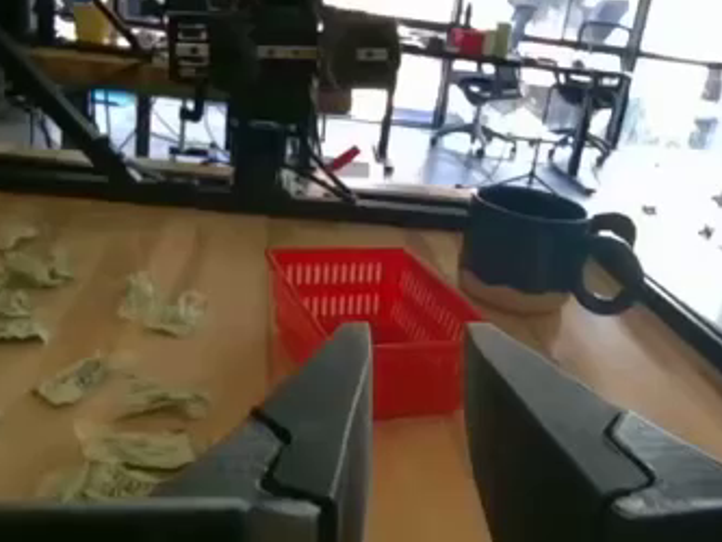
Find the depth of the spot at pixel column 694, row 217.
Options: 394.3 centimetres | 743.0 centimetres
394.3 centimetres
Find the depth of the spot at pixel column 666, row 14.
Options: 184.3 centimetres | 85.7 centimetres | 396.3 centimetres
396.3 centimetres
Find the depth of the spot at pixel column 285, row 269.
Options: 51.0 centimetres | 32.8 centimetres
51.0 centimetres
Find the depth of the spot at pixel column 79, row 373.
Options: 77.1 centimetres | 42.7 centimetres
42.7 centimetres
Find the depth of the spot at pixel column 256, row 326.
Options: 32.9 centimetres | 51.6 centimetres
51.6 centimetres
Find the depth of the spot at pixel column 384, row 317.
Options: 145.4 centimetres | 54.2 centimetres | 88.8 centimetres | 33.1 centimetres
54.2 centimetres
